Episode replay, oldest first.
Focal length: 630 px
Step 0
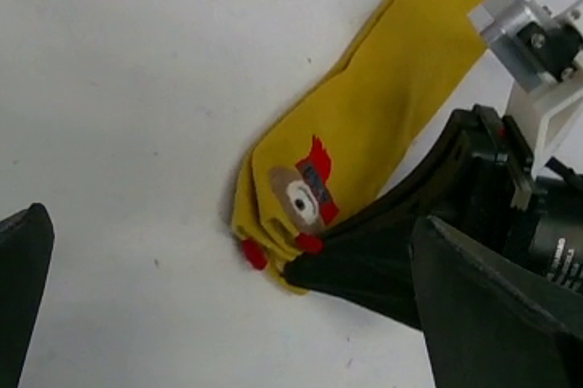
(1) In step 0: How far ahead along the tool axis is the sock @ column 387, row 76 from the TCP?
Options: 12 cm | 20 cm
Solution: 20 cm
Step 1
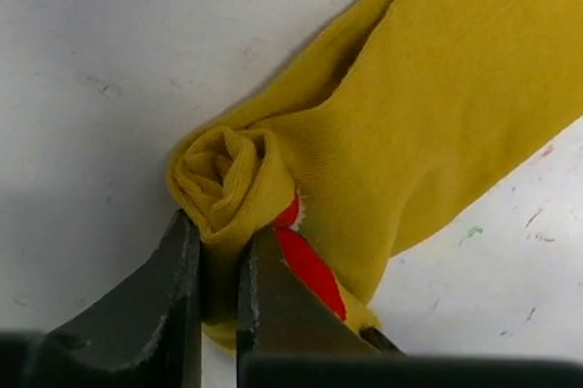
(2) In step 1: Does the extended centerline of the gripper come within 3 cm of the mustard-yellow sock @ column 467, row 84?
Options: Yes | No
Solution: No
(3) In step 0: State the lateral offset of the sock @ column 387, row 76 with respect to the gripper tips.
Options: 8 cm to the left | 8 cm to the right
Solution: 8 cm to the right
